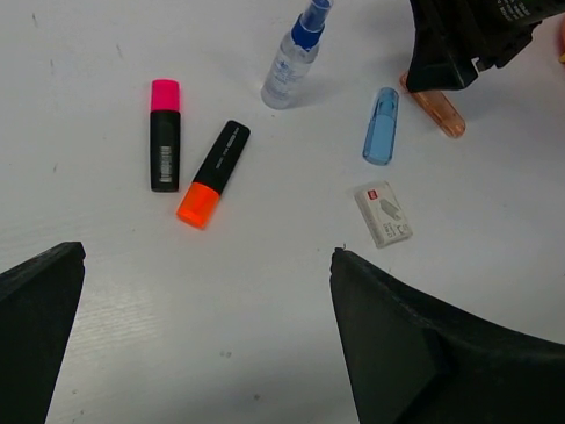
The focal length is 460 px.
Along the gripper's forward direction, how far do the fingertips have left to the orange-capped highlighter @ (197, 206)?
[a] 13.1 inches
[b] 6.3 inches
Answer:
[b]
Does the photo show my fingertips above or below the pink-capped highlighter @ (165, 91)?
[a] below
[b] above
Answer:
[a]
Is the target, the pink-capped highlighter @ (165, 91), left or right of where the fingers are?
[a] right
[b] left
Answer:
[b]
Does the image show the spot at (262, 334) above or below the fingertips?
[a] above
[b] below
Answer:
[b]
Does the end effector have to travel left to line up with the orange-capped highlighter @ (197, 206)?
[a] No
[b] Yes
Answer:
[b]
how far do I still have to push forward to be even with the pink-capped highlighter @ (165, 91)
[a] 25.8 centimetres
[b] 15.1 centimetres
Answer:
[a]
